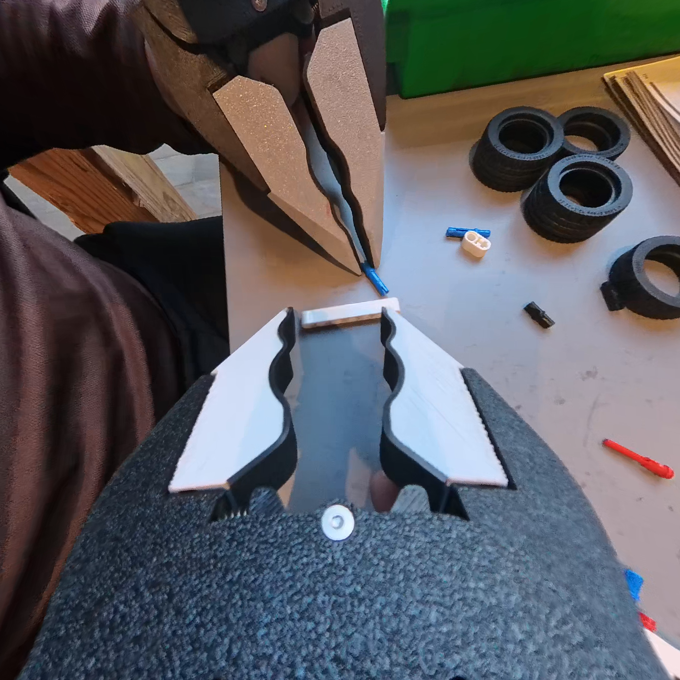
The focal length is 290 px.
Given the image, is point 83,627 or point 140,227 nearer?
point 83,627

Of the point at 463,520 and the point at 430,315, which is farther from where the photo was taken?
the point at 430,315

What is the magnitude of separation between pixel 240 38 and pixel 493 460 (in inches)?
6.67

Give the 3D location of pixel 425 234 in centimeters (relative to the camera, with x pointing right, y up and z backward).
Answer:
(5.3, 6.5, -17.6)

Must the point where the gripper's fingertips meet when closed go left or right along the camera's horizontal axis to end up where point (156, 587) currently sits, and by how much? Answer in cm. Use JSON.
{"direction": "left", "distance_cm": 2.8}

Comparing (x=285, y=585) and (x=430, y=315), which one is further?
(x=430, y=315)

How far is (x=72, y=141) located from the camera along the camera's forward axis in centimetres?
25.3

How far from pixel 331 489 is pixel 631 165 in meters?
0.262

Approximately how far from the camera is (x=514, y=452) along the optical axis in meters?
0.069

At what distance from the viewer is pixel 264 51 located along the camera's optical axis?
126mm

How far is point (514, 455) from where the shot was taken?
6.8 centimetres

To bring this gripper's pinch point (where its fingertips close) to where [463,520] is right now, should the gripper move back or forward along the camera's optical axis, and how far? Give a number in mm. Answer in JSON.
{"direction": "back", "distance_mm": 96}

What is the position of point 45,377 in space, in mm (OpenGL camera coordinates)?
(-160, -20, -155)

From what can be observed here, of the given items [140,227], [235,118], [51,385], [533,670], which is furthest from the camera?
[140,227]

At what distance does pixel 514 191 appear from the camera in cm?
17.8

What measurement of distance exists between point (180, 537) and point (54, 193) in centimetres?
87.7

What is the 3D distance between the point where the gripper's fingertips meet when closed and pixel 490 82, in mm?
207

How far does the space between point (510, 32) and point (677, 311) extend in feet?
0.617

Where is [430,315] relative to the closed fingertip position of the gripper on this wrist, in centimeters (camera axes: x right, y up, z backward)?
(5.1, 0.0, -0.8)

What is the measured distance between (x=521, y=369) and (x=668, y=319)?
0.082 metres

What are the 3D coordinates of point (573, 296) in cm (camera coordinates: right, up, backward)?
(12.8, 2.4, -15.7)

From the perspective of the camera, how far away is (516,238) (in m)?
0.170

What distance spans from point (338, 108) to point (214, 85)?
0.051m

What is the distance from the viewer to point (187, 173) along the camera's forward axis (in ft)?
3.660

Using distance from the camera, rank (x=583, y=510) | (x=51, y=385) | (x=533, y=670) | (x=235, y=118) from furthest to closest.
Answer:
(x=51, y=385) → (x=235, y=118) → (x=583, y=510) → (x=533, y=670)

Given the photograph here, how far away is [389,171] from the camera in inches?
7.55

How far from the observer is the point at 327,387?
153mm
